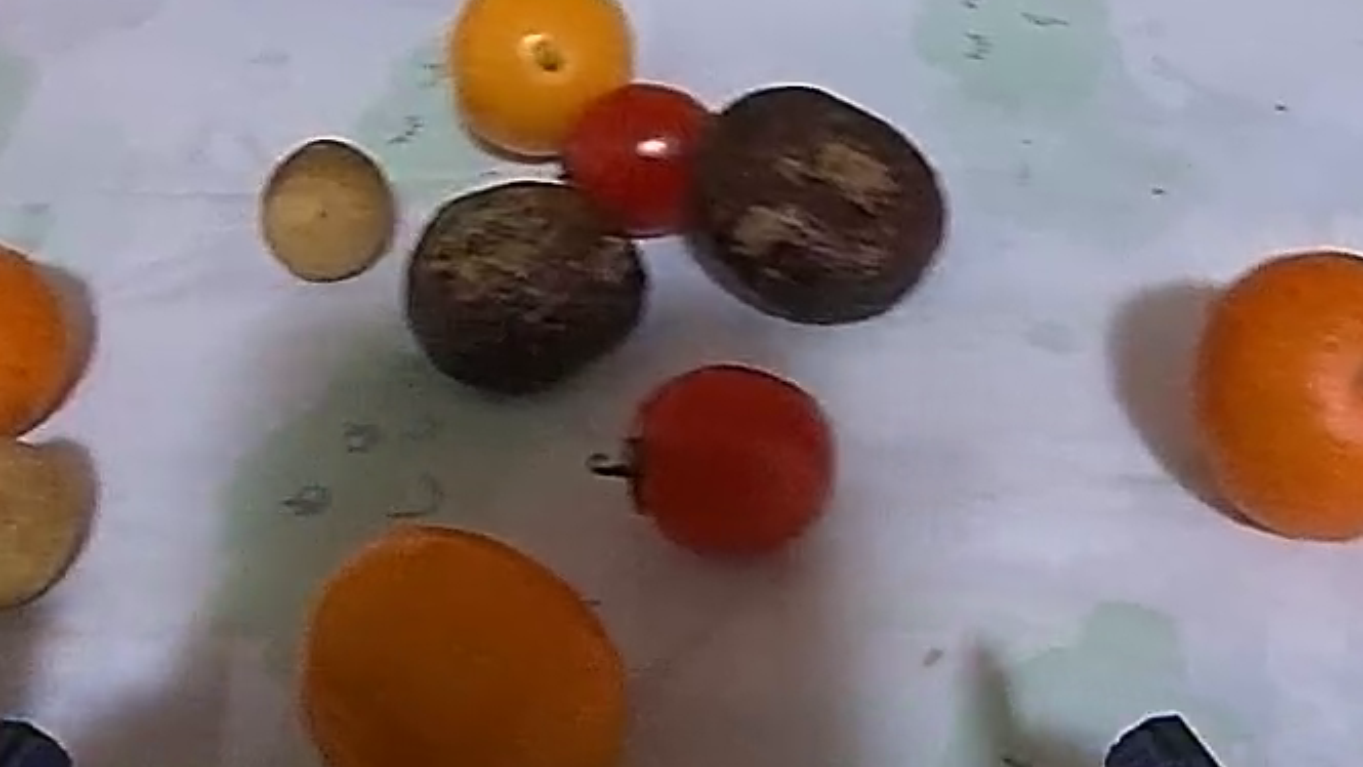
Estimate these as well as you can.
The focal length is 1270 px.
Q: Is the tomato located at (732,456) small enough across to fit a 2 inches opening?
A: yes
